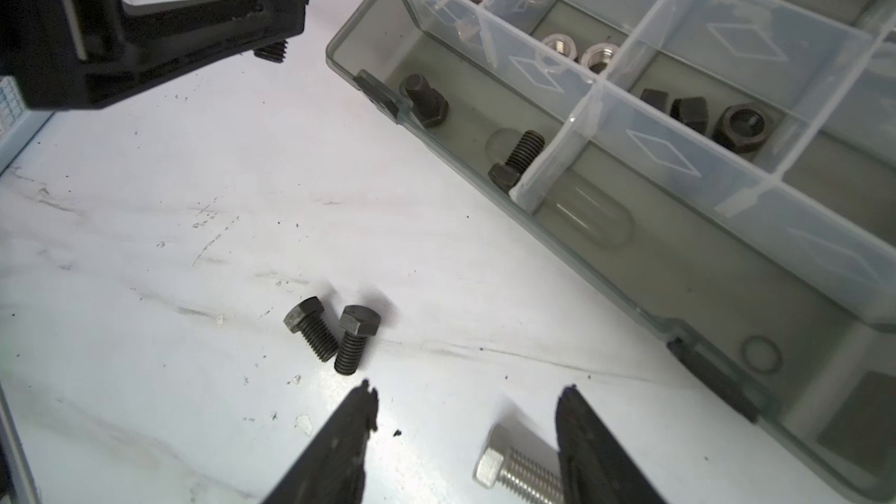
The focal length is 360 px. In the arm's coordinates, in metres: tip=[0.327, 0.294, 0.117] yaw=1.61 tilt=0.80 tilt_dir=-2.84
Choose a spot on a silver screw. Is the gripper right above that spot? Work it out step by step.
Silver screw: pixel (520, 470)
Going straight down, the gripper lands at: (508, 363)
Error right in the image ≈ 0.005 m
Error up in the image ≈ -0.040 m
Image right, in the arm's axes = (cos(yaw), sin(yaw)) = (cos(1.61), sin(1.61)) = (-0.039, 0.999)
Image up, in the arm's axes = (-sin(yaw), cos(yaw)) = (-0.999, -0.039)
Move = error right × image right + error up × image up = 0.005 × (-0.039, 0.999) + (-0.040) × (-0.999, -0.039) = (0.040, 0.007) m
Target = tip + move = (0.327, 0.294) + (0.040, 0.007) = (0.367, 0.301) m
Distance to move = √(0.040² + 0.007²) = 0.041 m
Lined up (within 0.02 m)? 0.041 ≥ 0.02, so no
